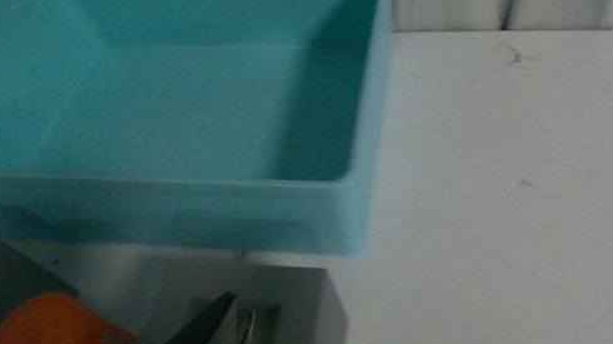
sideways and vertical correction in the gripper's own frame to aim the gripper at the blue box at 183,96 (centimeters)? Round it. Shift 19 cm left and 9 cm down.
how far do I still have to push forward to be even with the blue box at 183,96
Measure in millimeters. I'd say 365 mm.
